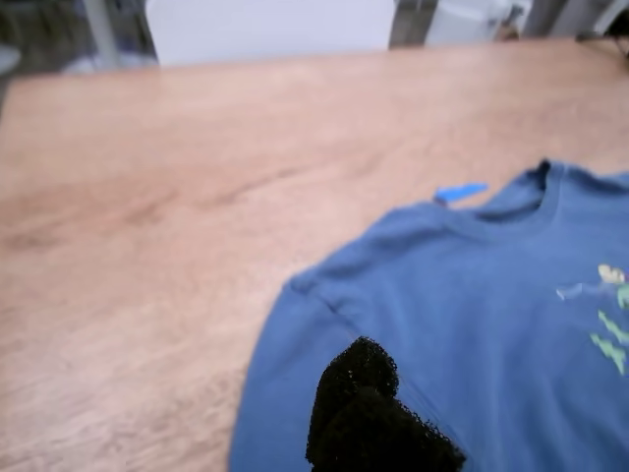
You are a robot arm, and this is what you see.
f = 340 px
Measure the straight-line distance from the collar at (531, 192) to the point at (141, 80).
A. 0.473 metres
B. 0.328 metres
A
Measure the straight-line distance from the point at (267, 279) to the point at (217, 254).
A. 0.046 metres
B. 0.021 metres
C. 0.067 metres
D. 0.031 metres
A
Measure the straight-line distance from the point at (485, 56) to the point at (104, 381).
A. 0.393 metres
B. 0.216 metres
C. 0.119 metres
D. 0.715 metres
D
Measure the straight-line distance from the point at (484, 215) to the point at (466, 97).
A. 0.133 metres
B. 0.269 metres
B
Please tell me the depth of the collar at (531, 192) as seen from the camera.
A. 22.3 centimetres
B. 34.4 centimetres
B
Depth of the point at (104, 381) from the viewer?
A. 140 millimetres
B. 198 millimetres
B
